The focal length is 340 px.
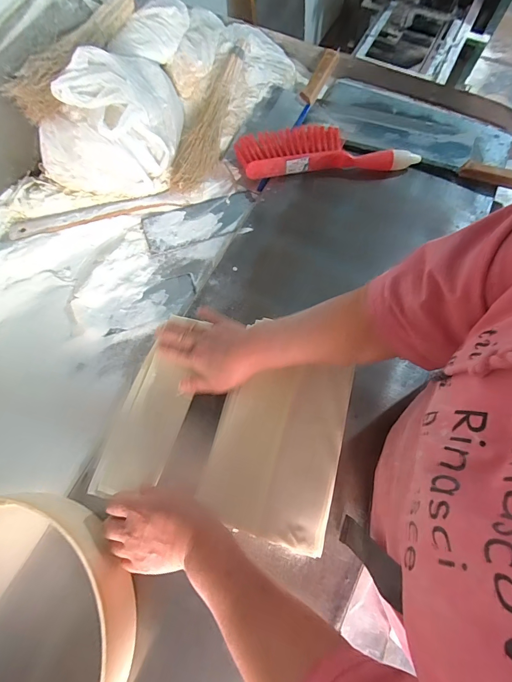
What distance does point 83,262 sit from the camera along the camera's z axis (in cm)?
57.9

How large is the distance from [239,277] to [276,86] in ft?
1.39

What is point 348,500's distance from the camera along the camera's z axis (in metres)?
0.43

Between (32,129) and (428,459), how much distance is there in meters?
0.72

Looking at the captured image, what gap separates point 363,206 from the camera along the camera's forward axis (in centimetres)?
57.4

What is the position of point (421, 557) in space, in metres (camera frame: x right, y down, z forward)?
(0.100, 0.131, 0.206)

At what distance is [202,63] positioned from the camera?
24.49 inches

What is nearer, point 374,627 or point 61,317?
point 374,627

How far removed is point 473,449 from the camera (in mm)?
204

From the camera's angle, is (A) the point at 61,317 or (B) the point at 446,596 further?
(A) the point at 61,317

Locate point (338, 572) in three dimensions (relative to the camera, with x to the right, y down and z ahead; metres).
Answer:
(0.099, 0.278, 0.408)

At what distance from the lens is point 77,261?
0.58 metres

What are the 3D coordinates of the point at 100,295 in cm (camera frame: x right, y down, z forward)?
(-25.2, -7.4, 55.0)

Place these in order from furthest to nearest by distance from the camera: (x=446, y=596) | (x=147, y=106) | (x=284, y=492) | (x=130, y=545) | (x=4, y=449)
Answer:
(x=147, y=106)
(x=4, y=449)
(x=284, y=492)
(x=130, y=545)
(x=446, y=596)

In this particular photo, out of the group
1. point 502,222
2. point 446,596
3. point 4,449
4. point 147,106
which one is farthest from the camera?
point 147,106

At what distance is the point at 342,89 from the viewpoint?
27.08 inches

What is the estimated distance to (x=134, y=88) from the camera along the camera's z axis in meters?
0.55

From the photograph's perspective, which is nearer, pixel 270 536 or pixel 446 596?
pixel 446 596

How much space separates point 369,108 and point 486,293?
1.899ft

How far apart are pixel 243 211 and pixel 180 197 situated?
0.11 meters

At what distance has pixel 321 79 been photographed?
637 mm

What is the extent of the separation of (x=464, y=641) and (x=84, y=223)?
66.1 cm

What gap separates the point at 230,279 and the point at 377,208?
0.28m
